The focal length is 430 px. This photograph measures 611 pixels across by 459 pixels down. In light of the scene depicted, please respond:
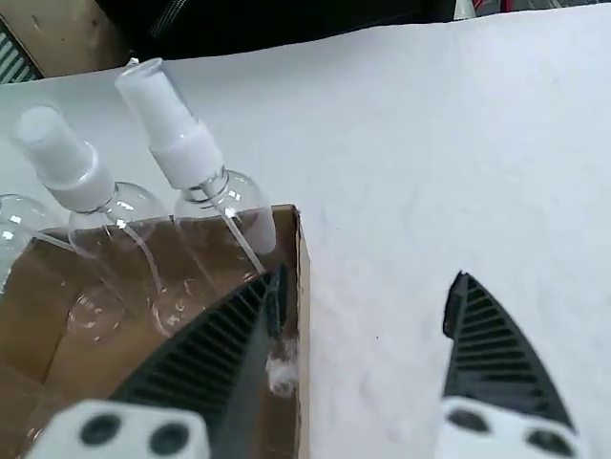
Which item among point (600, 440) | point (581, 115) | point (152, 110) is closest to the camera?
point (152, 110)

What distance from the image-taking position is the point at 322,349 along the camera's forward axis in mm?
230

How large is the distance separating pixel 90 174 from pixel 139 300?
10.1 centimetres

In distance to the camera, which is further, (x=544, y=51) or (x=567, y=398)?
(x=544, y=51)

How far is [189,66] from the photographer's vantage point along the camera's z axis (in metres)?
0.435

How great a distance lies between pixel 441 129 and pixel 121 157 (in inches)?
10.09

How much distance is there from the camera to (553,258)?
0.239 m

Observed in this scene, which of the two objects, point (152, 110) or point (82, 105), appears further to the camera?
point (82, 105)

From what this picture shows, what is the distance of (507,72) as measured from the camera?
1.121 ft

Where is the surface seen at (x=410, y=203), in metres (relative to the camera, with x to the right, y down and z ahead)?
(0.071, -0.014, 0.280)

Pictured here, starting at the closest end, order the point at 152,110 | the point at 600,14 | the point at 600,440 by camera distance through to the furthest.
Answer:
the point at 152,110 → the point at 600,440 → the point at 600,14

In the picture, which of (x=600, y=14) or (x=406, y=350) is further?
(x=600, y=14)

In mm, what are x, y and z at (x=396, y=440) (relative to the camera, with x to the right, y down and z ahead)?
(44, 98, 198)

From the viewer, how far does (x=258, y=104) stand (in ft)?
1.228

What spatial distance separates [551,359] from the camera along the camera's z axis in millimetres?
207

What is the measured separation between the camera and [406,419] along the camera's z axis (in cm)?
20.2

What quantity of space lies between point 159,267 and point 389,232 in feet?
0.448

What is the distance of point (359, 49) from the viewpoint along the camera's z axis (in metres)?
0.396

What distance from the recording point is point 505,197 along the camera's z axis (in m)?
0.270

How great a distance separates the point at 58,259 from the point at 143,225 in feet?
0.257

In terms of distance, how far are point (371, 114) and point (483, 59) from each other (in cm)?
10.7

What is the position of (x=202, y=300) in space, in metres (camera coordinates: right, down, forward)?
(-0.055, 0.043, 0.246)

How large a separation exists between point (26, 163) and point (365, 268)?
12.37 inches
